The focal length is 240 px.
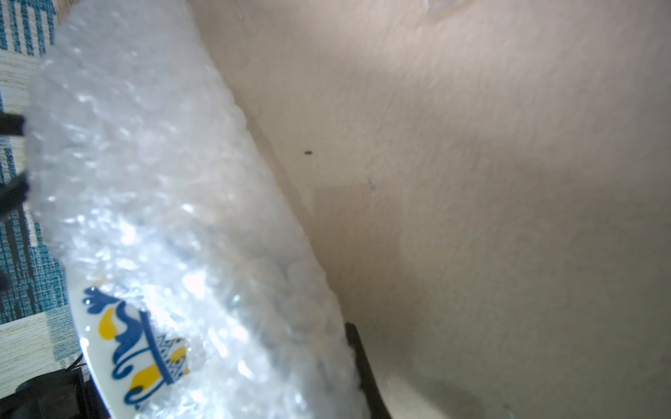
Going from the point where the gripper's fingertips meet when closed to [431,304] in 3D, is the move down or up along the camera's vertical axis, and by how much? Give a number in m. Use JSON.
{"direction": "up", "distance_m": 0.019}

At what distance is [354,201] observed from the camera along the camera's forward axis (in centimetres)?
9.3

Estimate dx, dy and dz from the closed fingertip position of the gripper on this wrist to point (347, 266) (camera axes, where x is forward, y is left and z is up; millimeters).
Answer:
(6, -7, 27)

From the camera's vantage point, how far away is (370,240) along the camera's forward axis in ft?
0.302

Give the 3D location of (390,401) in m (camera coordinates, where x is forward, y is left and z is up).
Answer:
(0.098, -0.025, -0.075)

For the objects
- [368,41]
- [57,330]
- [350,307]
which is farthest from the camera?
[57,330]

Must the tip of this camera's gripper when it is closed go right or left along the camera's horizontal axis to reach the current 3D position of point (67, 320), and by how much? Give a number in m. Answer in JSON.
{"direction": "left", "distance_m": 0.647}

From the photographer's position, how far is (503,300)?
0.068 metres

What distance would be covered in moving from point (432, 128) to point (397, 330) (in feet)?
0.230

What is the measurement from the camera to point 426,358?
0.085 meters

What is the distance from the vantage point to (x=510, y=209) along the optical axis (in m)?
0.064

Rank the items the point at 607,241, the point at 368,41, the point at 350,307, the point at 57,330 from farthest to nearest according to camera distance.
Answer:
the point at 57,330 > the point at 350,307 > the point at 368,41 > the point at 607,241

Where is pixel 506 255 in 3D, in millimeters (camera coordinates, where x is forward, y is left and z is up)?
(66, -49, -13)

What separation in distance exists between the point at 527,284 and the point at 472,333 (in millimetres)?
22

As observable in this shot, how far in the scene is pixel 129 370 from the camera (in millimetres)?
126

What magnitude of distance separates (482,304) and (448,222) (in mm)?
25

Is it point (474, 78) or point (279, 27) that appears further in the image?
point (279, 27)

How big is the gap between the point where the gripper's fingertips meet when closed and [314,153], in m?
0.073

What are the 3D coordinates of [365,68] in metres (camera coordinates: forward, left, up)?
(0.082, -0.012, 0.046)

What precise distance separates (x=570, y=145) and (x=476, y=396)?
0.075 meters

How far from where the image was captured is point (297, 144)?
0.333 feet

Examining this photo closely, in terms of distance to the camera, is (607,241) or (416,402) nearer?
(607,241)

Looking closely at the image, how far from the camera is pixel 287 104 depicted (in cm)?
10.1

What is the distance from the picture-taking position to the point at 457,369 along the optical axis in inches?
3.11

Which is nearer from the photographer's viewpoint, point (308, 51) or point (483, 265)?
point (483, 265)

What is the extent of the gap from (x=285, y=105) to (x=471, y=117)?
0.071 metres

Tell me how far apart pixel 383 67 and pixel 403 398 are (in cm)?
11.6
